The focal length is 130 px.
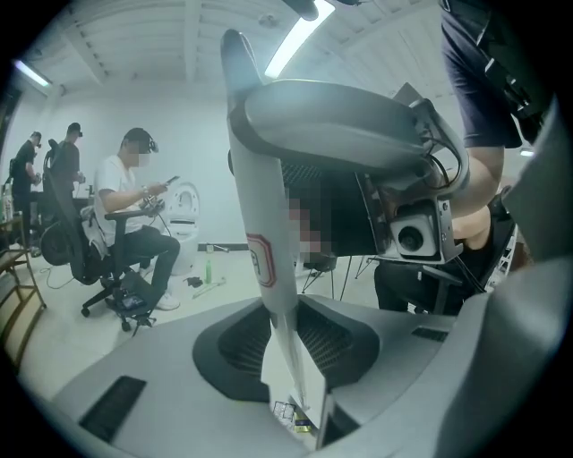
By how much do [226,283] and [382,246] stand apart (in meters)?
1.44

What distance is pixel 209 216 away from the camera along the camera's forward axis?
186.6 cm

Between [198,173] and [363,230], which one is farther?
[198,173]

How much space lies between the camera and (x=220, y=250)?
2.00 m

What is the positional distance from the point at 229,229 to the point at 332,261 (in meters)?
1.61

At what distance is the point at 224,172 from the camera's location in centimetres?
185.4

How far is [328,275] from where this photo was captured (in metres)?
1.69

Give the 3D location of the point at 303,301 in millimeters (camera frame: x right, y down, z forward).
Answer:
(13, 47, 76)

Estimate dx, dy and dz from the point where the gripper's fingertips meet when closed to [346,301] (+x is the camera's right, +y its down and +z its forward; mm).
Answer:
(627, 710, 1064)

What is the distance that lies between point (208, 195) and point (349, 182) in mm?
2090

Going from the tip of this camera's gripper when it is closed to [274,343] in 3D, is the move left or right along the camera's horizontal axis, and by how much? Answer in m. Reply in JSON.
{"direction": "left", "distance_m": 0.061}

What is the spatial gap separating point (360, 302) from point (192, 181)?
100.37 inches

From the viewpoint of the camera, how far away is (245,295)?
1.13m

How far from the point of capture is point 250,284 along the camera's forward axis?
1.30 meters

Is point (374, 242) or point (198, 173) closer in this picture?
point (374, 242)

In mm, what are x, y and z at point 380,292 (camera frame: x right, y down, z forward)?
(682, 471, 767)

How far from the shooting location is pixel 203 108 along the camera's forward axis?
4.866 feet

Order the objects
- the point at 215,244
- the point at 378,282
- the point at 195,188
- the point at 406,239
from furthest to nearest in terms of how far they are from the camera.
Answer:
1. the point at 215,244
2. the point at 195,188
3. the point at 378,282
4. the point at 406,239

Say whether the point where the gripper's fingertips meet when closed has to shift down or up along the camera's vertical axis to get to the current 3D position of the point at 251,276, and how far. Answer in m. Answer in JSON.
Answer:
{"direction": "down", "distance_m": 0.538}

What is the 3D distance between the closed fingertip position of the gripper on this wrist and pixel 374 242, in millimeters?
85

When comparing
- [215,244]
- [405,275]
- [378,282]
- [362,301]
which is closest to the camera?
[405,275]

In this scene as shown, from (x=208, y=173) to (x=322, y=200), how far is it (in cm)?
211.1

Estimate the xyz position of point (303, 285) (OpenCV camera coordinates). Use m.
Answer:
(0.236, 0.672, 1.399)

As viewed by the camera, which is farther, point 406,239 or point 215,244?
point 215,244

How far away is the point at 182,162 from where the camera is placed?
1.54 m

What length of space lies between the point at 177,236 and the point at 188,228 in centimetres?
15.5

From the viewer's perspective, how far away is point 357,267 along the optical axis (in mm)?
1959
